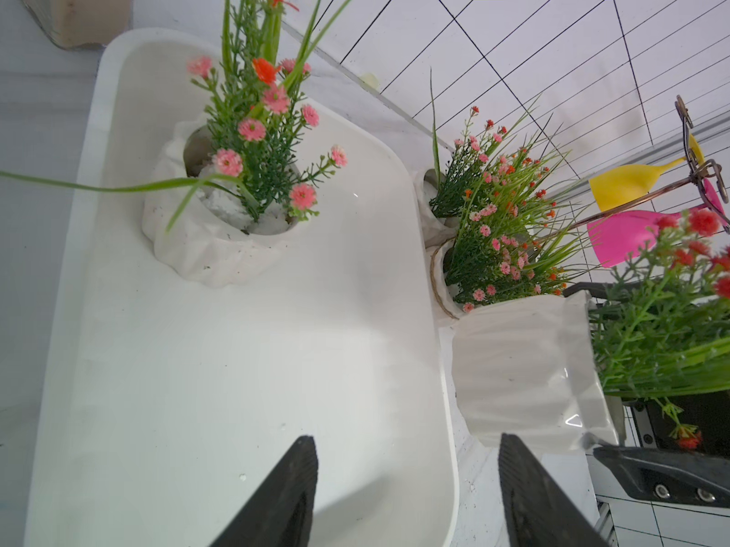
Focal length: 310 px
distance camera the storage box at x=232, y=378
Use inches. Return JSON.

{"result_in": 9.3}

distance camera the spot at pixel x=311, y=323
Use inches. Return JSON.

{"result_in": 11.3}

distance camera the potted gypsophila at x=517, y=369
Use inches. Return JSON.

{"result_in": 6.6}

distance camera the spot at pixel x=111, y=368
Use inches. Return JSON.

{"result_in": 7.7}

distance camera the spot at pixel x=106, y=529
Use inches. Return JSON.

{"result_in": 7.0}

